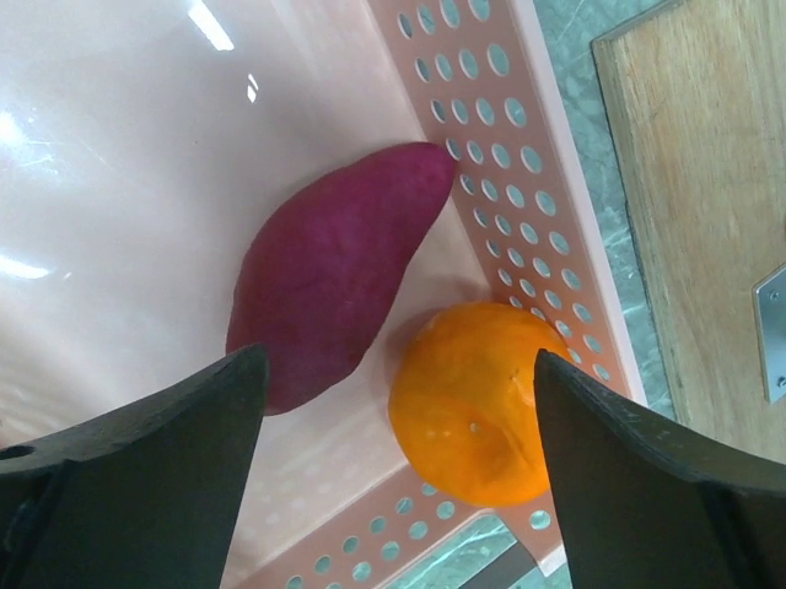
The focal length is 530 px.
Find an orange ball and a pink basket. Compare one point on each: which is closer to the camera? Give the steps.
Orange ball: at (461, 405), depth ≈ 19.1 cm
Pink basket: at (118, 125), depth ≈ 17.0 cm
Depths: 17.0 < 19.1
Closer to the camera: pink basket
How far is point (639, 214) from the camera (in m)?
0.27
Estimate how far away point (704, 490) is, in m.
0.06
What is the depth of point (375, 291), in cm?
17.6
